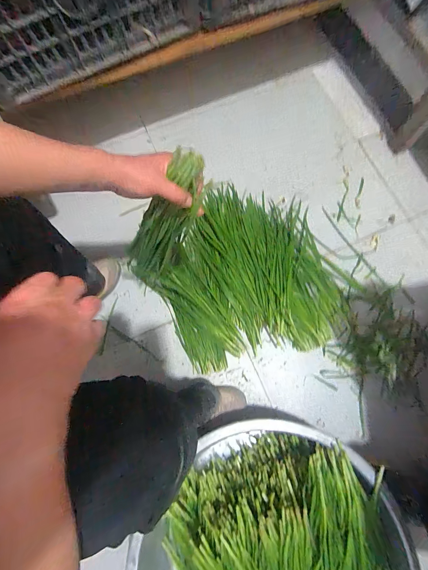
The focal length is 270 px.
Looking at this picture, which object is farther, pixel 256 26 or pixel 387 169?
pixel 387 169

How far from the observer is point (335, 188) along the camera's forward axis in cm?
80.2

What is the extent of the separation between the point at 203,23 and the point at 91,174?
552 mm

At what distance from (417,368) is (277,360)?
336 millimetres

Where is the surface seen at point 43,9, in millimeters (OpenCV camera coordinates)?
(-292, -474, 481)

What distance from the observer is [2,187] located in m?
0.293

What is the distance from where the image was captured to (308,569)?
43.5 cm

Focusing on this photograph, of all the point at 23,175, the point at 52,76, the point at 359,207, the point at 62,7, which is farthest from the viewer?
the point at 359,207

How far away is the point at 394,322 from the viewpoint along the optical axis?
690 mm

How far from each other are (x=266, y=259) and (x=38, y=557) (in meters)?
0.641

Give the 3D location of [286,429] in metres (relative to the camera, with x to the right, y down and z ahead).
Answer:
(0.142, 0.281, 0.520)

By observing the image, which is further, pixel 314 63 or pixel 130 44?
pixel 314 63

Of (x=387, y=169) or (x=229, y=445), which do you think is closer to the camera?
(x=229, y=445)

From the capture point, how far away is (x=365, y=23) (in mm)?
732

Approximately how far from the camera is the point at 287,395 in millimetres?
684

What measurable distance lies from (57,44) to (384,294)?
91.5 centimetres

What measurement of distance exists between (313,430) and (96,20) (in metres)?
0.899

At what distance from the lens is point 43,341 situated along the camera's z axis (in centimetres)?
19.3

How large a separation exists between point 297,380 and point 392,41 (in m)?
0.935

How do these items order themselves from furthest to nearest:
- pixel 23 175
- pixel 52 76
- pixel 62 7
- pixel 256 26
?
pixel 256 26, pixel 52 76, pixel 62 7, pixel 23 175

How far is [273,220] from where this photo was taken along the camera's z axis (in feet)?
2.539

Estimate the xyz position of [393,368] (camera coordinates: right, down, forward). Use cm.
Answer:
(43.7, 20.4, 65.1)

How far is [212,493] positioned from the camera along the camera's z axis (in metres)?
0.540
